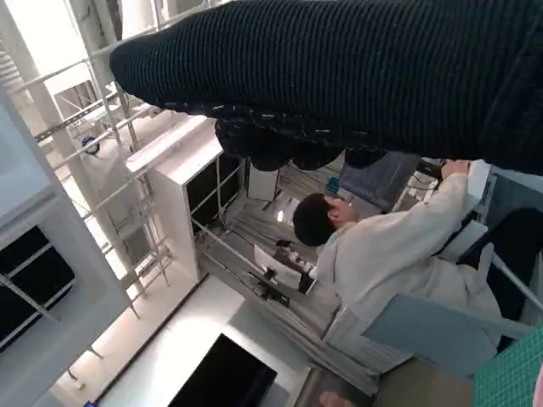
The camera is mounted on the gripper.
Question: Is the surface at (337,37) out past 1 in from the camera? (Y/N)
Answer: Y

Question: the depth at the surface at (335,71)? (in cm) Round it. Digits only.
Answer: 6

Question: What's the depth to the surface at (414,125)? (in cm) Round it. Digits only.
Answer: 6

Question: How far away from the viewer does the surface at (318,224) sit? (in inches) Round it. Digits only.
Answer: 51

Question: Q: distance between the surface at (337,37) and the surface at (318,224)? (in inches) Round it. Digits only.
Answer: 49

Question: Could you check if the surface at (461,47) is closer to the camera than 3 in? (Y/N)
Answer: Y

